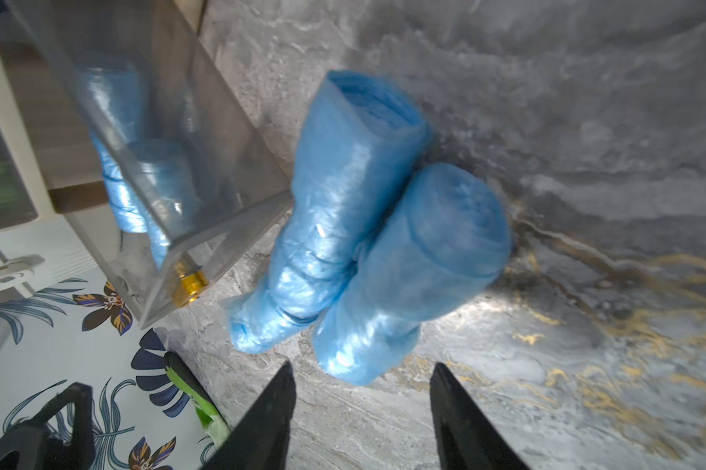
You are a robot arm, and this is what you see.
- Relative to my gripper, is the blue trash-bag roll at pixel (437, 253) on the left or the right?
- right
